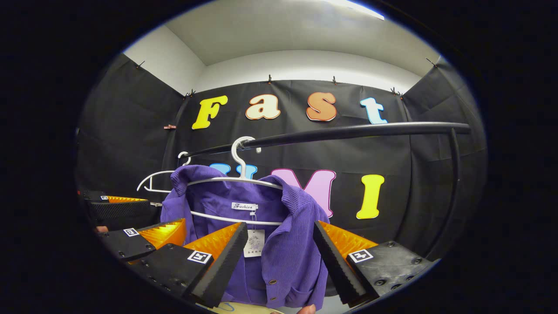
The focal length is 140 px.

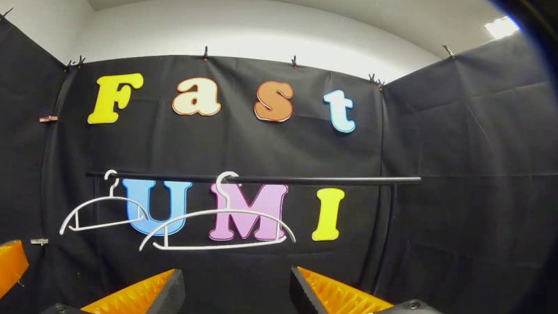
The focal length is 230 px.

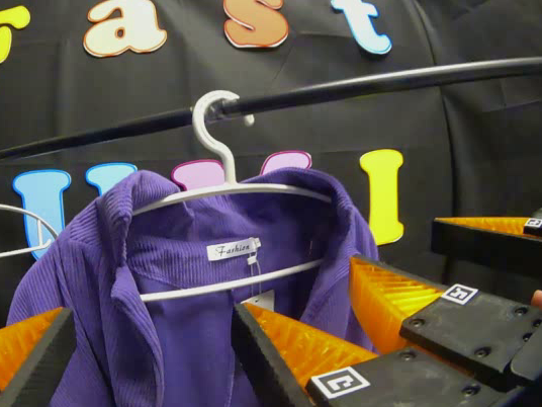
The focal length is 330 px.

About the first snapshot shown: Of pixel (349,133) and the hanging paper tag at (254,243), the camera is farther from the hanging paper tag at (254,243).
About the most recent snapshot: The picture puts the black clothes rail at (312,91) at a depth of 0.279 m.
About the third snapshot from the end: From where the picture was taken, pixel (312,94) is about 0.816 m away.
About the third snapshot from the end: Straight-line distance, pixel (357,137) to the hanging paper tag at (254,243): 0.317 m.
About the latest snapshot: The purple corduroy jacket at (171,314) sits 0.265 m from the camera.
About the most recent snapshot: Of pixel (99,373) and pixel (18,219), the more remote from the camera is pixel (18,219).
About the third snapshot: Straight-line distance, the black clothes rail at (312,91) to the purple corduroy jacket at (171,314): 0.257 m.
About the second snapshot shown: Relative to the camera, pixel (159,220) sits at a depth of 0.807 m.
